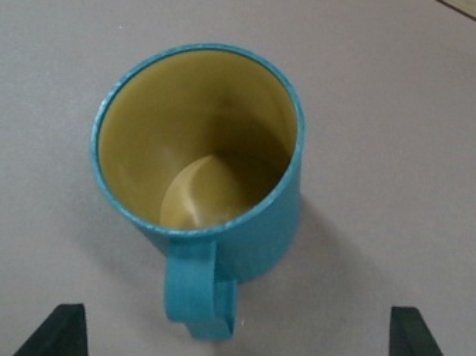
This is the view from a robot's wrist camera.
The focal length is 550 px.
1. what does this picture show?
An upright blue mug with a yellowish interior on a grey surface, with dark gripper tips at the bottom edge.
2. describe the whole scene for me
A blue mug with a yellowish inside stands upright on a plain grey surface, seen from above with its handle toward the bottom of the frame. It looks empty and casts a soft shadow to the lower right. Two dark gripper tips show at the bottom left and bottom right.
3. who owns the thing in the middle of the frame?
Can't tell who owns it from a photo.
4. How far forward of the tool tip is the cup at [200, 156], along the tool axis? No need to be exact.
6 inches
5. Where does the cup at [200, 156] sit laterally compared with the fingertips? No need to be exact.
1 inch left
